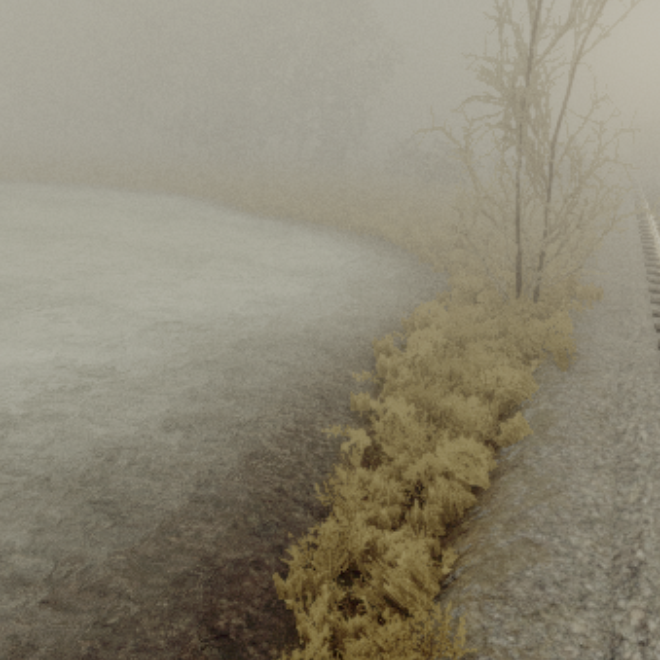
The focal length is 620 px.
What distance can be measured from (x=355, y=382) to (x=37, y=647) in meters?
5.46

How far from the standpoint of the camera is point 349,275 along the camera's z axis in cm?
1641

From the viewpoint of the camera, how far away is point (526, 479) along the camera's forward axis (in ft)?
20.6

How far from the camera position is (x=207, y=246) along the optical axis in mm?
19545

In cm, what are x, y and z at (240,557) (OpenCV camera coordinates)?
(-77, 201, 606)

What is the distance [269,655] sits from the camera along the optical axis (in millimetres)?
5040

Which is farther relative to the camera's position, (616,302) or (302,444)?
(616,302)

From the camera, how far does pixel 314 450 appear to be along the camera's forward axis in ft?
25.7

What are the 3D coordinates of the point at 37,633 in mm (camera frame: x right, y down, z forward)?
(-2173, 2251, 5321)

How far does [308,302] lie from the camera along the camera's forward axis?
13925 millimetres

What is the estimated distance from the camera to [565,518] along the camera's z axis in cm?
562

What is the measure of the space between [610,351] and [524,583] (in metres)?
5.89

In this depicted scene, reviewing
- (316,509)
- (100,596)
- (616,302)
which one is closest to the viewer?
(100,596)

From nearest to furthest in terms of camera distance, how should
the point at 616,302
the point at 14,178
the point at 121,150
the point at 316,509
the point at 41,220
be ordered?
the point at 316,509, the point at 616,302, the point at 41,220, the point at 14,178, the point at 121,150

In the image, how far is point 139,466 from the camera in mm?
7554

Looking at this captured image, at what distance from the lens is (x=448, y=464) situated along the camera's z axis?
6.45 m

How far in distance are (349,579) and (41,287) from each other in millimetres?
11473

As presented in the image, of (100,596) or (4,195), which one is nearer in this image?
(100,596)

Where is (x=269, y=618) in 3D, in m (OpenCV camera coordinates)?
(-0.44, 2.25, 5.38)

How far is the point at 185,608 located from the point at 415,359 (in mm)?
5211

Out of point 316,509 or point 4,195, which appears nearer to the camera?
point 316,509
